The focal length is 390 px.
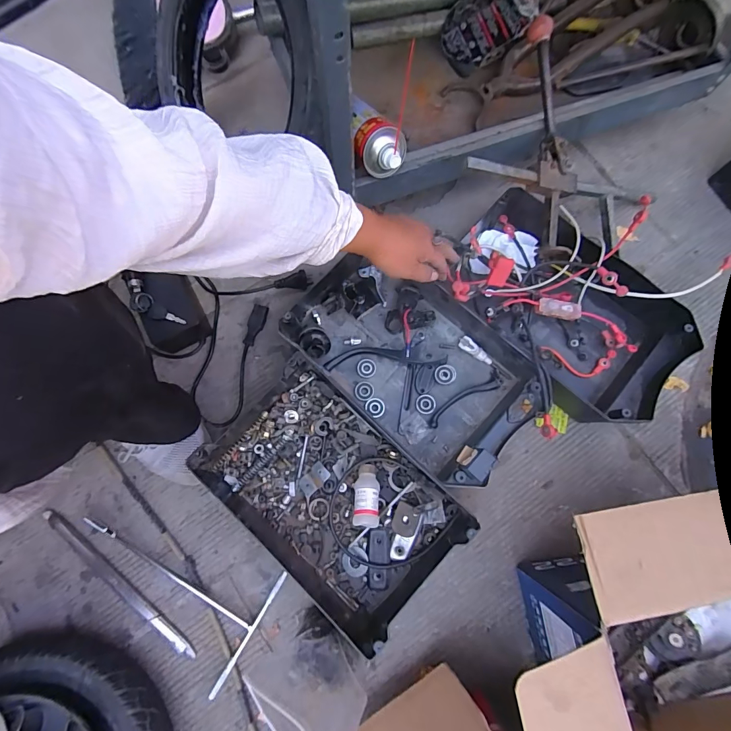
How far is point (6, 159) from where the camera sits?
0.414 feet

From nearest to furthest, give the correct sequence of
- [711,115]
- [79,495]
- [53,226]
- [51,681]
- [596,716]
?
[53,226] → [596,716] → [51,681] → [79,495] → [711,115]

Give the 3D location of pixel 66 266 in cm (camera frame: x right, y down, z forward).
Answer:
(-12.8, -4.2, 16.6)

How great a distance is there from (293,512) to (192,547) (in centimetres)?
15.4

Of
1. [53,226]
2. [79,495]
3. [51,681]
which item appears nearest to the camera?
[53,226]

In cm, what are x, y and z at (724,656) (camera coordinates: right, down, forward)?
(46.8, 37.9, 50.4)

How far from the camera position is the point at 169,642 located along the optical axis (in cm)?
53.1

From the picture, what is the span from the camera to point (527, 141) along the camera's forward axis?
587mm

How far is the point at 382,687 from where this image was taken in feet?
1.705

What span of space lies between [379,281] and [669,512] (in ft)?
1.550

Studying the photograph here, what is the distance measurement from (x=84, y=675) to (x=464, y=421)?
592 millimetres

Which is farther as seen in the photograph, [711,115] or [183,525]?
[711,115]

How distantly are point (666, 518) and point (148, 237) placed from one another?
0.496 metres

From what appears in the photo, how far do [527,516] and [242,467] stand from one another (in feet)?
1.398

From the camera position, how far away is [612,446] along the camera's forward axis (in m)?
0.597

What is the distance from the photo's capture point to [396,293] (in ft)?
2.056

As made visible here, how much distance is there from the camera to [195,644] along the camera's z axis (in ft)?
1.745

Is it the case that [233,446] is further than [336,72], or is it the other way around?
[233,446]

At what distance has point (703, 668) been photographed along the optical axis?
497mm

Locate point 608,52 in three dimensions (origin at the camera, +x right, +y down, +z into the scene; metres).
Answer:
(0.410, -0.528, 0.653)

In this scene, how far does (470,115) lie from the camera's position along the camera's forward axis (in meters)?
0.648

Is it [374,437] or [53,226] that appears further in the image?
[374,437]

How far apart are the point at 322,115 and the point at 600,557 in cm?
56.2
